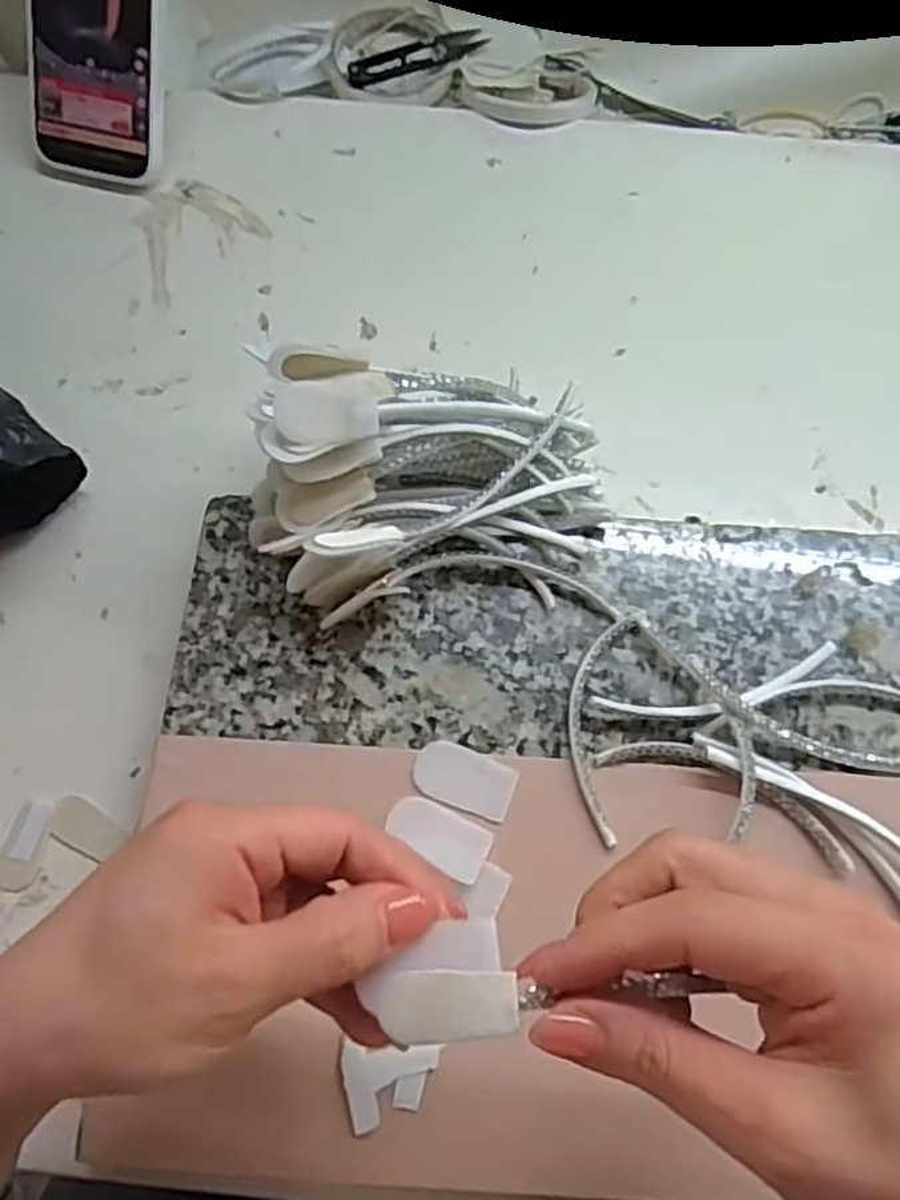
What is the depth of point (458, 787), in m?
0.35
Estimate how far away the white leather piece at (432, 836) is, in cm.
33.7
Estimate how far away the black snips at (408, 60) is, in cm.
57.2
